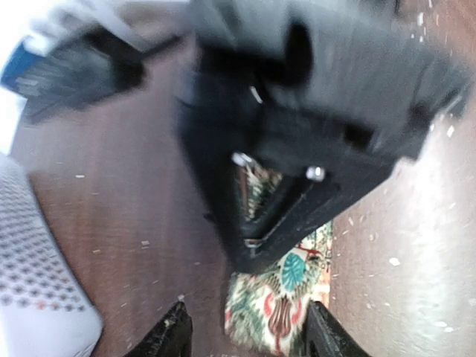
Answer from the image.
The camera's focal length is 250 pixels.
sideways offset the patterned fabric located at x=266, y=304 vs gripper
Answer: Right by 0.3 inches.
how far forward must the claw go to be level with the patterned fabric located at x=266, y=304
Answer: About 0.4 inches.
